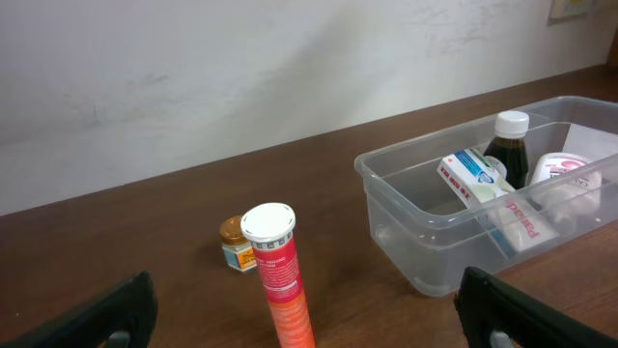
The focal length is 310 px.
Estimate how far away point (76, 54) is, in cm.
48.1
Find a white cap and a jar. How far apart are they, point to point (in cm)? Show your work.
White cap: pixel (514, 120), depth ≈ 32.3 cm
Jar: pixel (237, 246), depth ≈ 33.2 cm
Offset in the image plane ≈ 31.8 cm
Depth offset = 33.2 - 32.3 = 0.9 cm
Distance = sqrt(offset in the image plane^2 + depth offset^2) = sqrt(31.8^2 + 0.9^2) = 31.8 cm
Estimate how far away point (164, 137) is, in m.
0.573
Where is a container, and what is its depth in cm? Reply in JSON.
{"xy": [432, 237], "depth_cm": 24.6}
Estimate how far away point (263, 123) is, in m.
0.621
